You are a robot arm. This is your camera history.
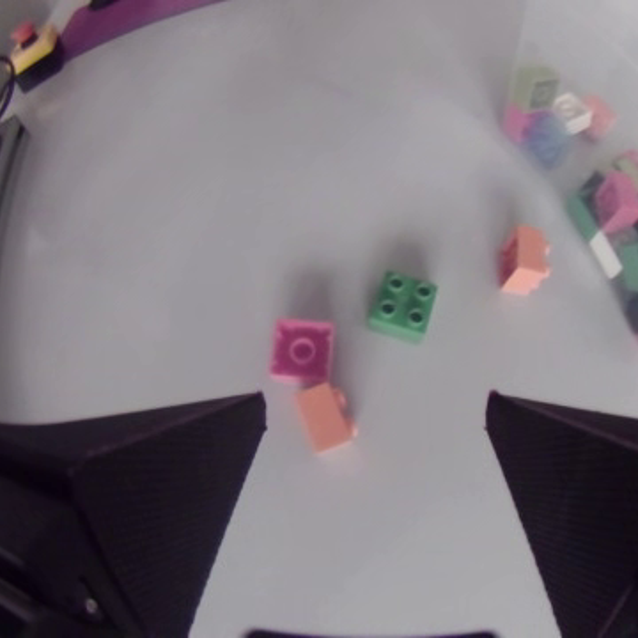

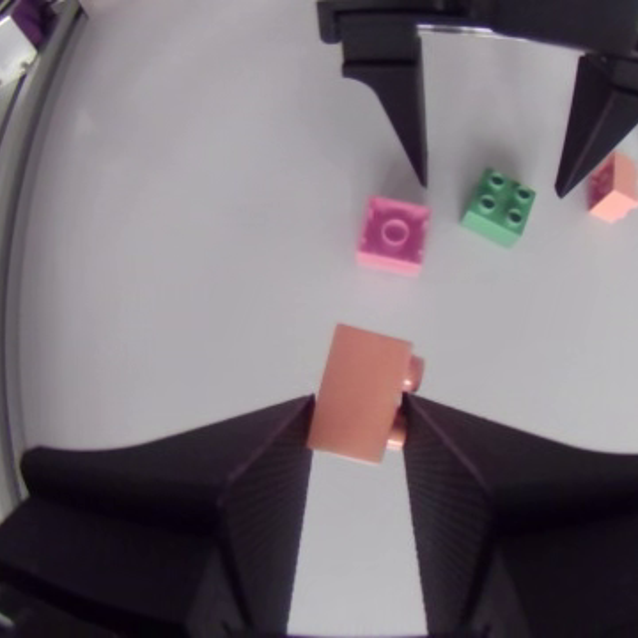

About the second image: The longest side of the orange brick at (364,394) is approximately 0.031m.
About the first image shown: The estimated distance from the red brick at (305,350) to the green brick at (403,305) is 0.059m.
